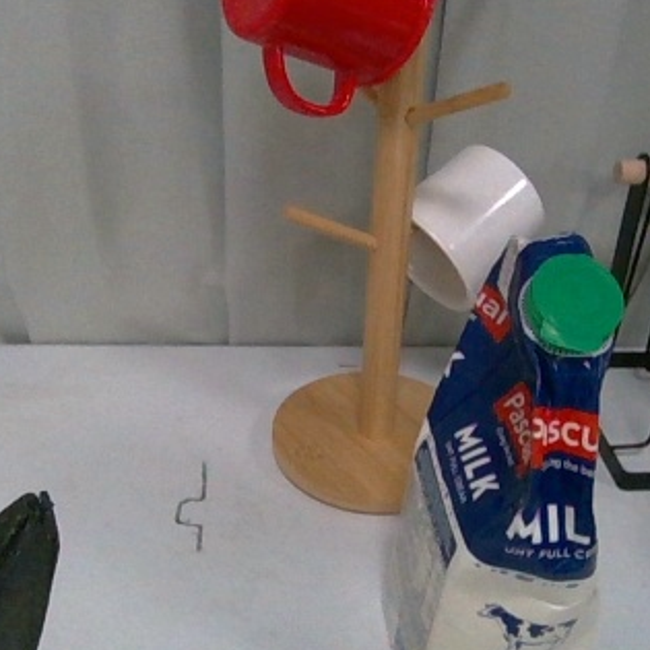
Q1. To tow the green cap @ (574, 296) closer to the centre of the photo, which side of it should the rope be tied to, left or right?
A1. left

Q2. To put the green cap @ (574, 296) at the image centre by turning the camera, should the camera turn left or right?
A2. right

